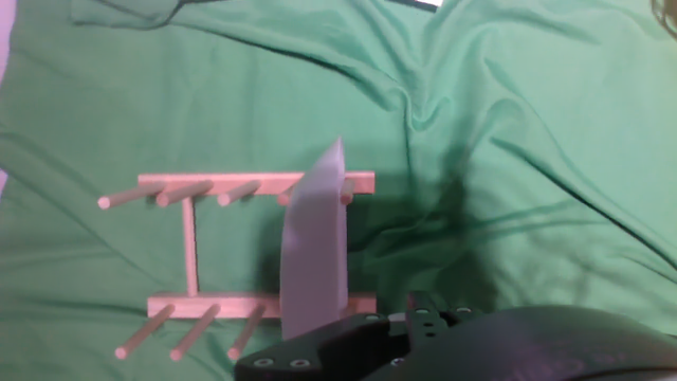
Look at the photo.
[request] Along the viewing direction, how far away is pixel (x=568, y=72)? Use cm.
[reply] 41.0
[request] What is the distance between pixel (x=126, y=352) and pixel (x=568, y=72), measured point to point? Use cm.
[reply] 41.8
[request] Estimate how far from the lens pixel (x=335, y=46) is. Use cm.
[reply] 41.4
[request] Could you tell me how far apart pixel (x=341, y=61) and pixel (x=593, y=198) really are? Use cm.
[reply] 25.1
